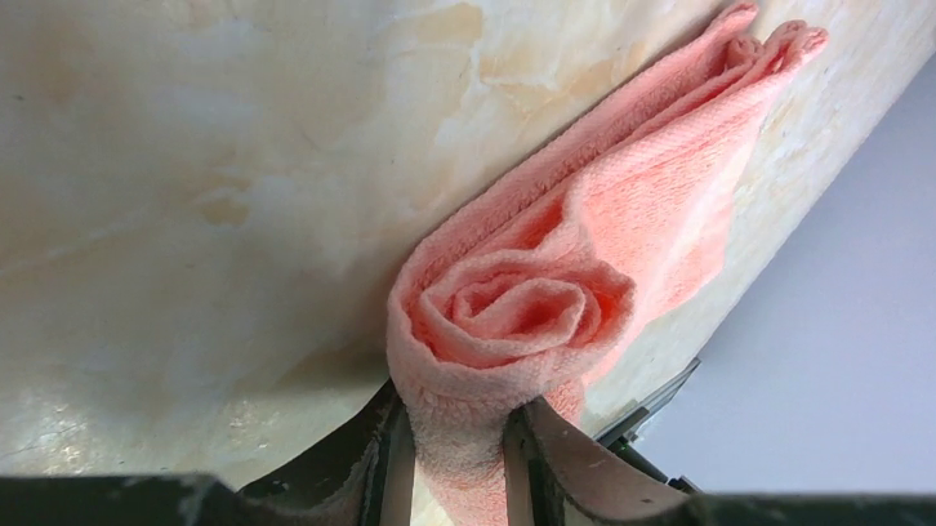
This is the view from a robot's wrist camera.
Operator: Say how far the tool tip is from the towel at x=583, y=248. [centimetres] Round it.
Robot: The Euclidean distance from the gripper fingertips to the towel at x=583, y=248 is 5 cm.
